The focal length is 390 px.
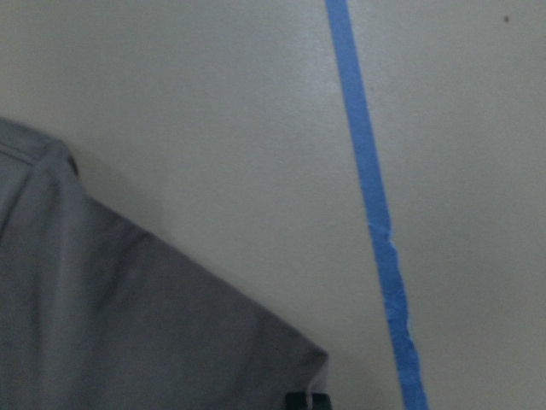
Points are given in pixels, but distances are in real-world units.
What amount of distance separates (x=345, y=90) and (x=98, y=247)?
0.450 ft

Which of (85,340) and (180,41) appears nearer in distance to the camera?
(85,340)

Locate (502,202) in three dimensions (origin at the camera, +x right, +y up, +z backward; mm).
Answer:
(102, 0, -175)

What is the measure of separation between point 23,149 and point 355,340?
7.16 inches

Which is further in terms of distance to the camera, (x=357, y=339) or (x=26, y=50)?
(x=26, y=50)

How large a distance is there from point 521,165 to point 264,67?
0.415 ft

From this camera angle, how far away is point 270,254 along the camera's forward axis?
180 millimetres

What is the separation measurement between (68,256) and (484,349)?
0.616 ft

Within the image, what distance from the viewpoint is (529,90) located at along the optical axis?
18.1 centimetres

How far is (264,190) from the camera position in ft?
0.604

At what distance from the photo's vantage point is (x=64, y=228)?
0.603ft

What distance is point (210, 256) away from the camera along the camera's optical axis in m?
0.182

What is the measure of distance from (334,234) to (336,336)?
0.147 feet

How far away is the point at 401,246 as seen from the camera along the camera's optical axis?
0.176 meters

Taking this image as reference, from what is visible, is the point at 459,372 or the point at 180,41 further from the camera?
the point at 180,41

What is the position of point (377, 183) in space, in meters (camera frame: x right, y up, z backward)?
(0.047, 0.009, -0.180)

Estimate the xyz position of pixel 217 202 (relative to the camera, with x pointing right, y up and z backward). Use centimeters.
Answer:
(-2.7, 0.0, -18.5)

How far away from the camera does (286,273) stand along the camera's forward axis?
178 millimetres

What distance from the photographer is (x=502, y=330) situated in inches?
6.60

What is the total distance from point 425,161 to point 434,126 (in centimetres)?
1.7

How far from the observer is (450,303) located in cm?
17.1
